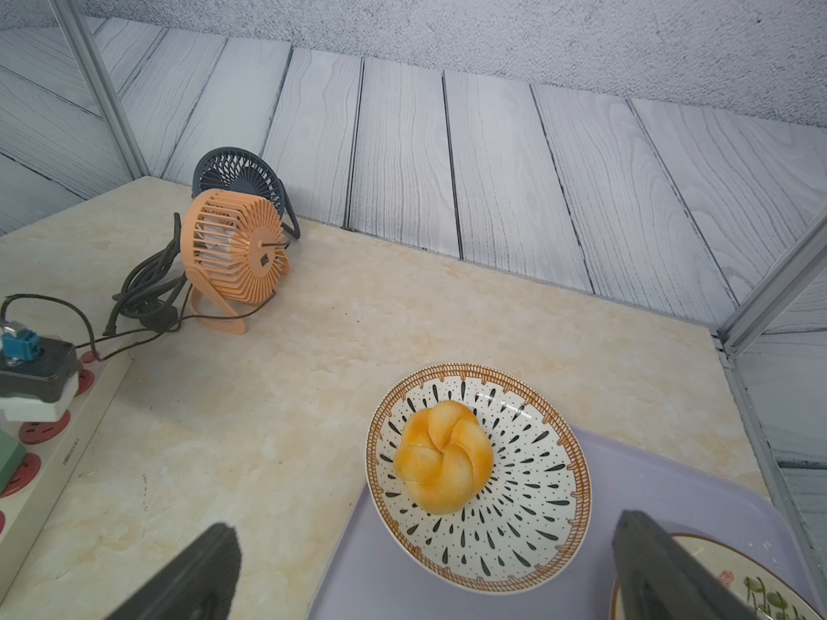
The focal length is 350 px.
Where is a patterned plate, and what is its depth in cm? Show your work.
Location: (547, 428)
Opposite edges: (418, 561), (537, 394)
Size in pixels = sqrt((537 - 418)^2 + (561 - 394)^2) = 205 px
Actual size: about 18.5 cm
Distance = focal length * actual size / size in pixels = 350 * 18.5 / 205 = 31.6 cm
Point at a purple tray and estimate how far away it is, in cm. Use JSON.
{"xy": [666, 482], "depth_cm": 34.3}
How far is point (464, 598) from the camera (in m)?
0.270
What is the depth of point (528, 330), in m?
0.477
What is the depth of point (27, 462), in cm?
29.6
